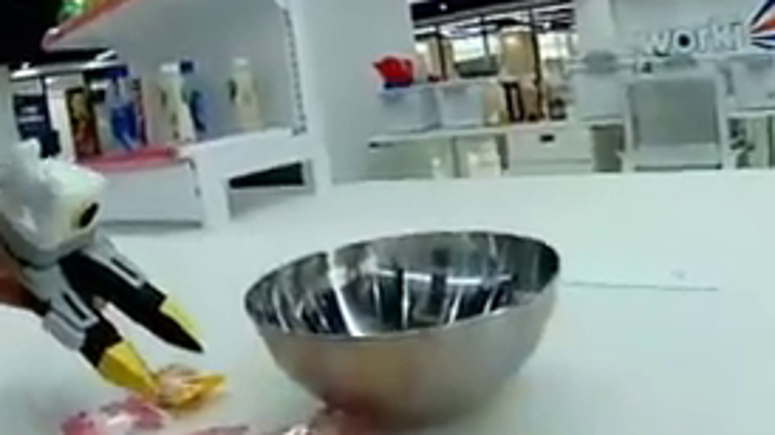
The width across the steel bowl at x=349, y=343 works out to 16 centimetres.
The steel bowl at x=349, y=343 has a depth from the camera of 29 centimetres.
